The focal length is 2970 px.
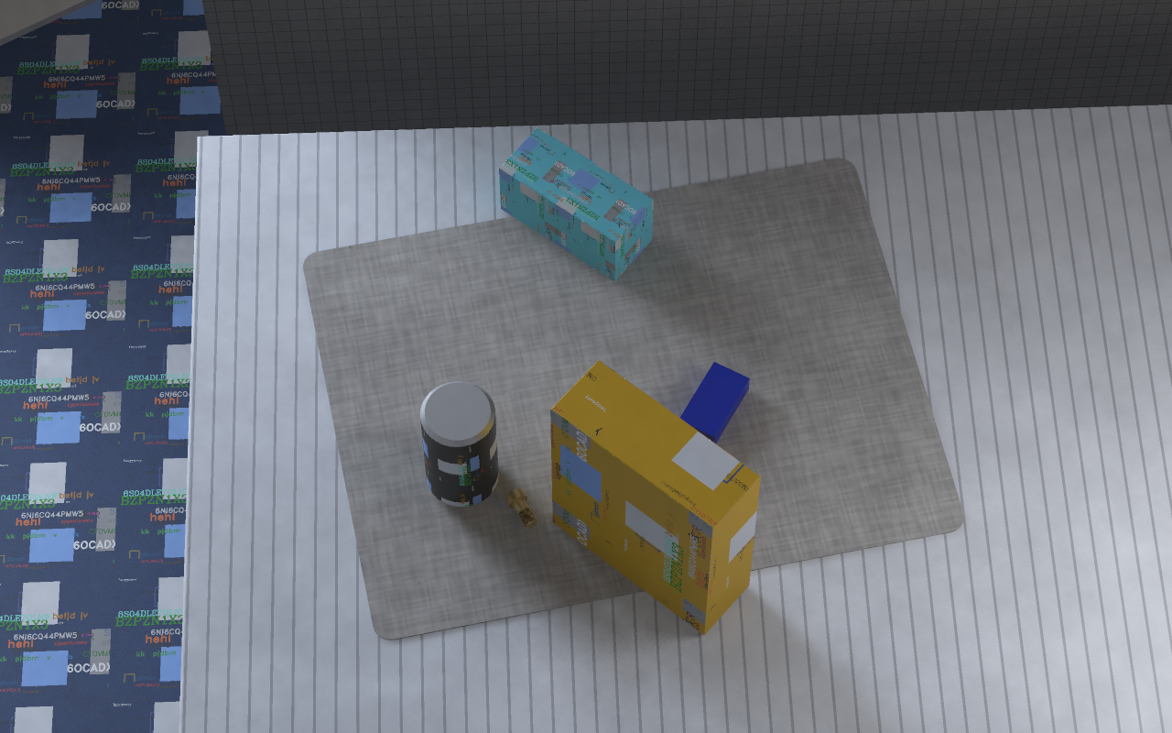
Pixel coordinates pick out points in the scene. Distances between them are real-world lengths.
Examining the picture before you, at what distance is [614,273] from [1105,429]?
1.570 feet

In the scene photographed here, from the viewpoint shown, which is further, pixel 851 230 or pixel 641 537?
pixel 851 230

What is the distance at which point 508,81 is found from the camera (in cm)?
323.0

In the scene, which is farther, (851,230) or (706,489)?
(851,230)

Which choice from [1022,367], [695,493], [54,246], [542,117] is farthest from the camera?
[54,246]

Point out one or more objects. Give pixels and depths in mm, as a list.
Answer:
- box [653,497]: 2489 mm
- can [460,443]: 2591 mm

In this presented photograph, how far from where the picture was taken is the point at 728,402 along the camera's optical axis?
2.726 m

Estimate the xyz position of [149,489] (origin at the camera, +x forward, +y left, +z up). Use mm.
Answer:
(3730, 547, -154)

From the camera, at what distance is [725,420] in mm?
2721

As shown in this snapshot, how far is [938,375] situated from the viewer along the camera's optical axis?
276.6 centimetres

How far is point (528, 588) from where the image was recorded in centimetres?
265.3

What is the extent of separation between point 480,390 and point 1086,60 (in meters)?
0.960

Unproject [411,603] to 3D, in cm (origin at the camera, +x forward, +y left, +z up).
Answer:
(264.6, 15.5, -21.1)

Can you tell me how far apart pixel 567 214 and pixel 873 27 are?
557 millimetres

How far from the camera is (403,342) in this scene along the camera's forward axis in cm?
278.2

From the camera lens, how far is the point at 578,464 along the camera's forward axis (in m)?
2.551

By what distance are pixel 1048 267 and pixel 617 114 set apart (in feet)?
2.116

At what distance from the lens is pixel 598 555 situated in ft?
8.751
